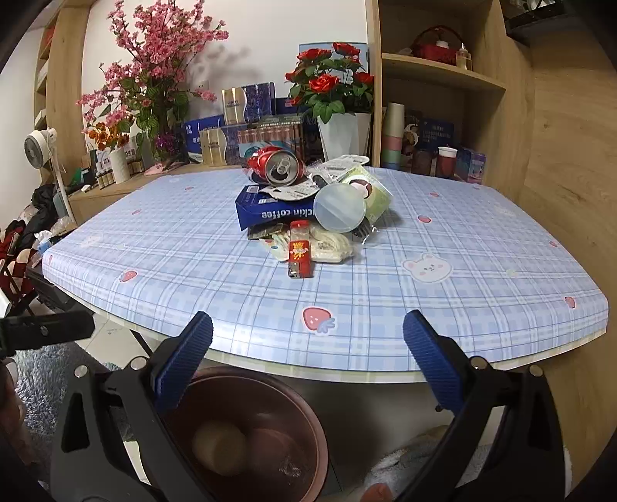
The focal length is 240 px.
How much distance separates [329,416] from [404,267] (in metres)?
0.489

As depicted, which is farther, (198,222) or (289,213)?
(198,222)

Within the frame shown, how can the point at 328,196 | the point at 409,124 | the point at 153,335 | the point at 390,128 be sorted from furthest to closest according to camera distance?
the point at 409,124 → the point at 390,128 → the point at 328,196 → the point at 153,335

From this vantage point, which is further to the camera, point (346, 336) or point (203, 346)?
point (346, 336)

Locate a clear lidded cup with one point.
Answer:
(341, 207)

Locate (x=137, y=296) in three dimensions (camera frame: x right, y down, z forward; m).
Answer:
(-0.205, 0.058, 0.226)

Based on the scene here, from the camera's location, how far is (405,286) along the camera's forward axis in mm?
234

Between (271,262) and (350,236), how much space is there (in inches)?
4.49

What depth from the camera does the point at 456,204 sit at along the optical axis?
0.430 metres

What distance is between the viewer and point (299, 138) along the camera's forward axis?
687 millimetres

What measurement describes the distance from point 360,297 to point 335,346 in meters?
0.058

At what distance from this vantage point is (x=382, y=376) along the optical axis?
169 mm

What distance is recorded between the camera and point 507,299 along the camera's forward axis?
0.198 meters

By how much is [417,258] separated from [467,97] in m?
0.886

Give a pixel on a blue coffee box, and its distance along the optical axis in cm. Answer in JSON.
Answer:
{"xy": [266, 211], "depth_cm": 30.0}

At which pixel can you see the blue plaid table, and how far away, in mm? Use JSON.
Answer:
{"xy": [444, 309], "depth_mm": 201}

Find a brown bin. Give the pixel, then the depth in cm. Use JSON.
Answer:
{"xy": [309, 417], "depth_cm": 24.9}

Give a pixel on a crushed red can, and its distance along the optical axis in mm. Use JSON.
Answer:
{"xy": [276, 166], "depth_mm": 332}

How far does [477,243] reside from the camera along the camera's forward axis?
0.301 meters

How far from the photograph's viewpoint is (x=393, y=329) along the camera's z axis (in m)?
0.188

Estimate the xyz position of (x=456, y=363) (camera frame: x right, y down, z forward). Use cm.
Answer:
(5.2, 4.1, 6.5)

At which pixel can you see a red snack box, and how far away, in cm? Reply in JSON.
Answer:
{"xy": [300, 255], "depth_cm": 26.1}

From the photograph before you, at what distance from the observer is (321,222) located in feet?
0.949
